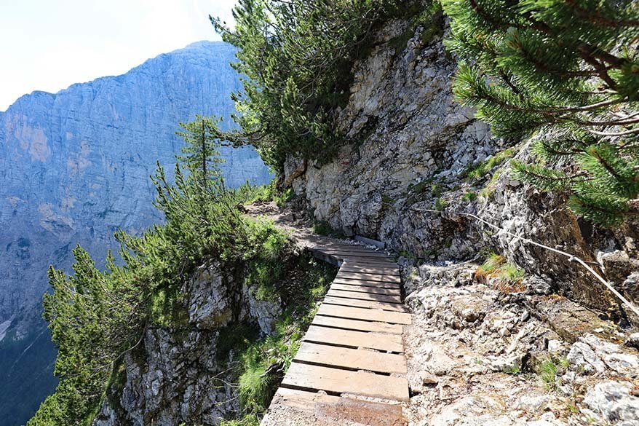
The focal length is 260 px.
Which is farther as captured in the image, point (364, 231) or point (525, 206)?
point (364, 231)

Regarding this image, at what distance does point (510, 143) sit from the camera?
6.35 metres

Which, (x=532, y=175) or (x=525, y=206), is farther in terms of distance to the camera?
(x=525, y=206)

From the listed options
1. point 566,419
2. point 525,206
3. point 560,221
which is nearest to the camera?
point 566,419

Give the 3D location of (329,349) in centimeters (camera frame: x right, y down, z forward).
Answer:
(14, 200, 386)

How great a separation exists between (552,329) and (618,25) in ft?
9.95

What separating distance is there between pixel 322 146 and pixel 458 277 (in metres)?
9.44

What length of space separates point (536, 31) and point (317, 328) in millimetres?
4357

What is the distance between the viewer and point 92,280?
35.8 ft

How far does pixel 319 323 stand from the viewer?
4555mm

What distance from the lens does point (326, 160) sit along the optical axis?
13.3 meters

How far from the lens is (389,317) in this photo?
483 cm

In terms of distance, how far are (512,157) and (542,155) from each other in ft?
10.4

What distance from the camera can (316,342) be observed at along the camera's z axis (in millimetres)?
4062

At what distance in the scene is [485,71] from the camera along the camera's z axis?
2.10 metres

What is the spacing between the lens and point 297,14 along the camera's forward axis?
39.9 feet

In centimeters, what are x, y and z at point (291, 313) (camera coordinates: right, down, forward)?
(-80, 287, 755)

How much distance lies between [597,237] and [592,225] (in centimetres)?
14

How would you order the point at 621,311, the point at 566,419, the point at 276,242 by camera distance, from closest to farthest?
1. the point at 566,419
2. the point at 621,311
3. the point at 276,242

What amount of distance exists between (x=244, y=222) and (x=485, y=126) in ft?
29.5

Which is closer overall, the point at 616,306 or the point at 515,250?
the point at 616,306

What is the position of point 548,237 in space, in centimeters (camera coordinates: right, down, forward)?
(310, 33, 358)

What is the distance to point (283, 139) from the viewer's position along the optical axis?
1361 cm
